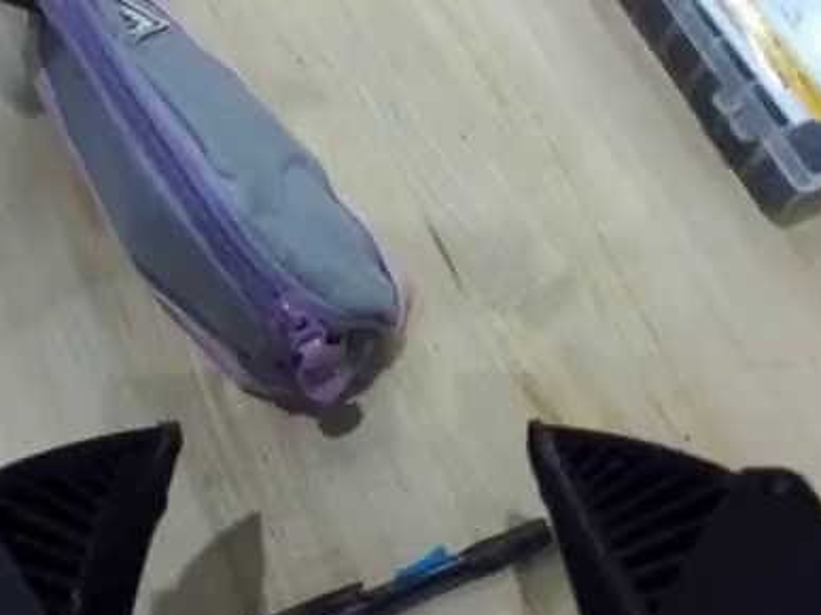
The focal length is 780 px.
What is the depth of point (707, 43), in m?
0.335
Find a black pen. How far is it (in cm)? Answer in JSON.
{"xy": [346, 611], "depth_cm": 28.7}
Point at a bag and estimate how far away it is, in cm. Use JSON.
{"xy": [261, 264], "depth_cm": 24.2}
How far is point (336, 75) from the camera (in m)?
0.367
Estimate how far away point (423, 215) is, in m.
0.344
